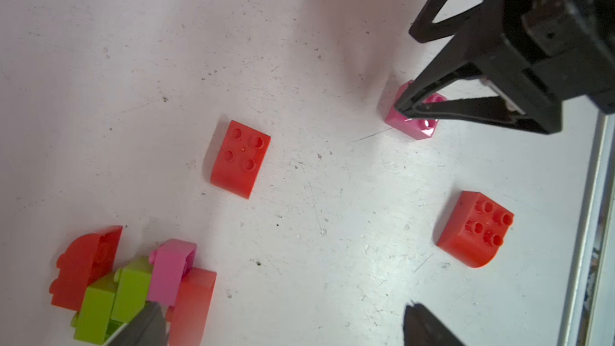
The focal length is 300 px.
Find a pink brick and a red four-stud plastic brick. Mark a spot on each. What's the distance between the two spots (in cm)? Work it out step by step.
Pink brick: pixel (420, 128), depth ≈ 22.5 cm
Red four-stud plastic brick: pixel (479, 221), depth ≈ 21.8 cm
Offset in the image plane ≈ 7.5 cm
Depth offset = 22.5 - 21.8 = 0.7 cm
Straight-line distance = √(offset in the image plane² + depth offset²) = √(7.5² + 0.7²) = 7.5 cm
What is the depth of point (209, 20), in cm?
24.0
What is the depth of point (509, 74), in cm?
13.0
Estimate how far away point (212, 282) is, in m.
0.207
